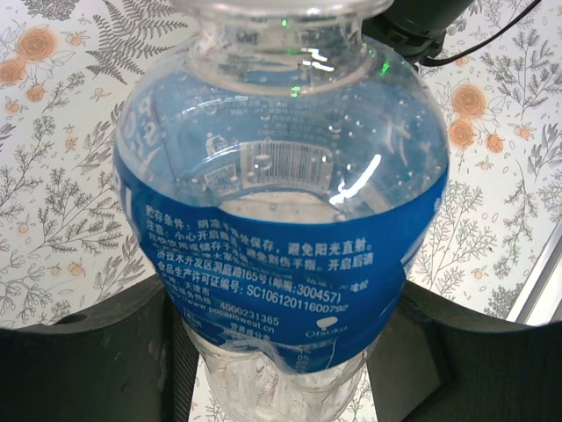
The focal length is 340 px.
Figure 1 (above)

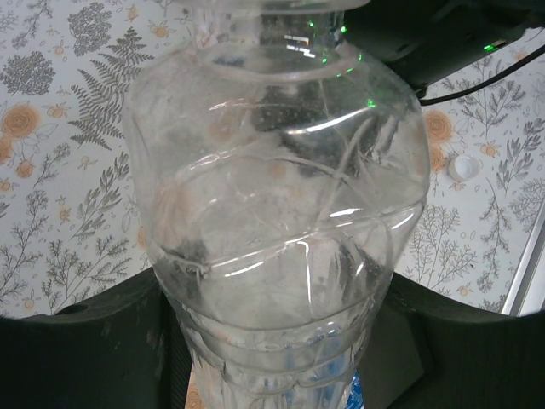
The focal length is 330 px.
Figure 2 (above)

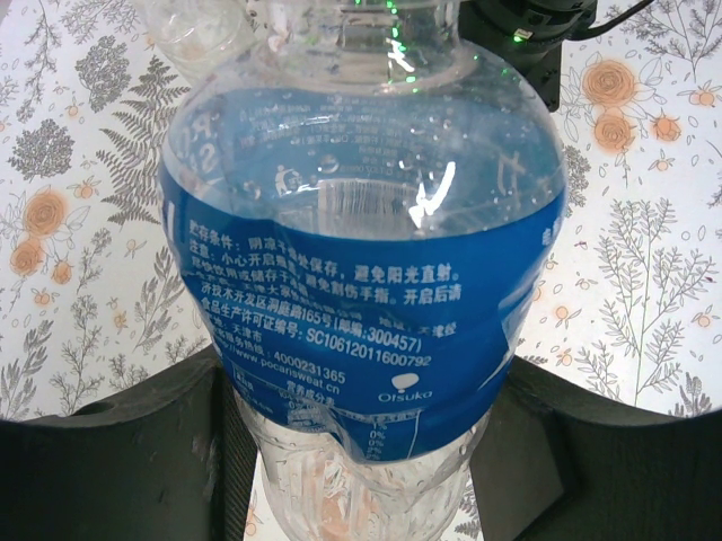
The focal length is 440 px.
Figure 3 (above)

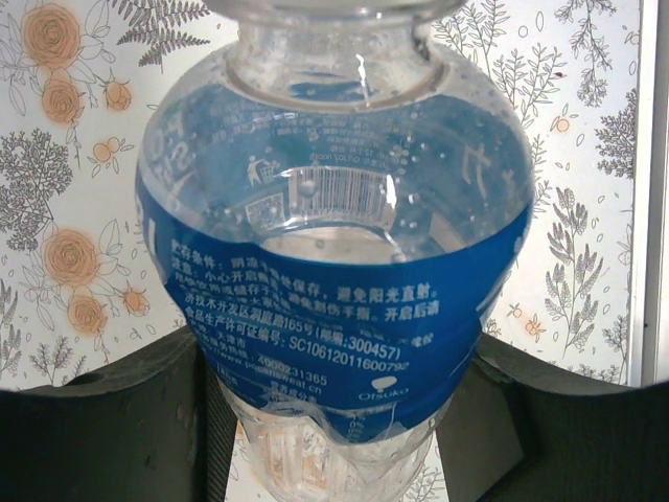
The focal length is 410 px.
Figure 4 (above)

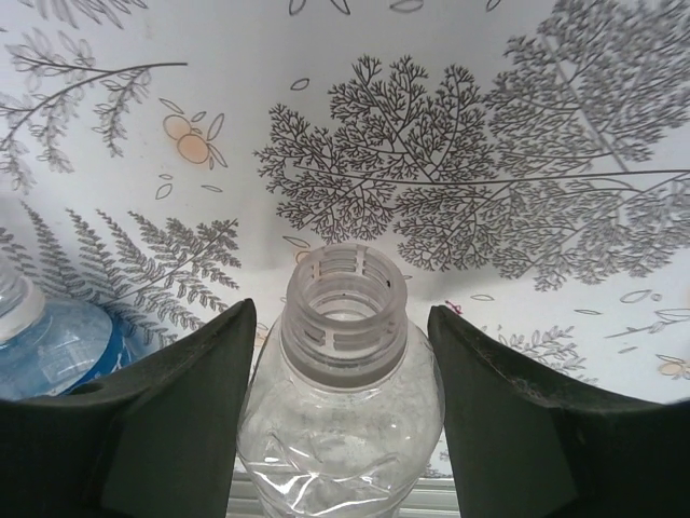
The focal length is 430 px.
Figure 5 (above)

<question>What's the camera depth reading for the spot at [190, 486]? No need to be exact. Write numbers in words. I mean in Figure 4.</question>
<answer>nine centimetres</answer>
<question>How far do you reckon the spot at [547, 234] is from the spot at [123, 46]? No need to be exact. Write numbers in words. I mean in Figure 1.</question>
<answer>fifty centimetres</answer>
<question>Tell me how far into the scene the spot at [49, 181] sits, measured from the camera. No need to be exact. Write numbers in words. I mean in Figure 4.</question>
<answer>twenty-eight centimetres</answer>
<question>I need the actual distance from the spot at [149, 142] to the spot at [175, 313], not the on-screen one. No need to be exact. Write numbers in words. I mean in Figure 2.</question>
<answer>twenty-eight centimetres</answer>
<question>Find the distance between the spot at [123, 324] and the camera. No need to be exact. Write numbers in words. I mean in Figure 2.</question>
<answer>seven centimetres</answer>
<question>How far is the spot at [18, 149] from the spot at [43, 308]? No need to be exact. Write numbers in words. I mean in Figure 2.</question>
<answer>eighteen centimetres</answer>
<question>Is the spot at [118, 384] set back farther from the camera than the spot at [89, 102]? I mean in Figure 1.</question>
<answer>no</answer>
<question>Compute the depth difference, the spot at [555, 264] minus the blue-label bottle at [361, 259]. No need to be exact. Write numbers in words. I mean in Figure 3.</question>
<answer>twenty-six centimetres</answer>
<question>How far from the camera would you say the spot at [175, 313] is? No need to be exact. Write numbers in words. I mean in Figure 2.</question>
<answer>eleven centimetres</answer>
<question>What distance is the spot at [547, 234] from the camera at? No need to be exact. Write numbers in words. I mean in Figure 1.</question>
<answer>thirty-six centimetres</answer>
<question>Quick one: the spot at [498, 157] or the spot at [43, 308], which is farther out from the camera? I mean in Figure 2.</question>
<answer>the spot at [498, 157]</answer>
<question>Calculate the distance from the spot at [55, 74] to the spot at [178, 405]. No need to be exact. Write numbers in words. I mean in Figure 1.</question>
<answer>forty centimetres</answer>
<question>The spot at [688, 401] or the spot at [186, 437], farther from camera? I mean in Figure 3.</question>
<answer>the spot at [688, 401]</answer>
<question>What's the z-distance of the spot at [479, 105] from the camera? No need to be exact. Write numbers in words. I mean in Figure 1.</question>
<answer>thirty-nine centimetres</answer>
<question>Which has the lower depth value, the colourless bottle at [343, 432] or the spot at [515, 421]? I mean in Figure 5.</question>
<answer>the spot at [515, 421]</answer>
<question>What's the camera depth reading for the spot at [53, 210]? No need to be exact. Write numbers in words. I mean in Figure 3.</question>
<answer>thirty-nine centimetres</answer>
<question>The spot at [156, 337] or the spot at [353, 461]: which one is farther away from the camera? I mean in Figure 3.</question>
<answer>the spot at [156, 337]</answer>
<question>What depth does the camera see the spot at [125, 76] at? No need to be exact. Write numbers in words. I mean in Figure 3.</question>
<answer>forty centimetres</answer>
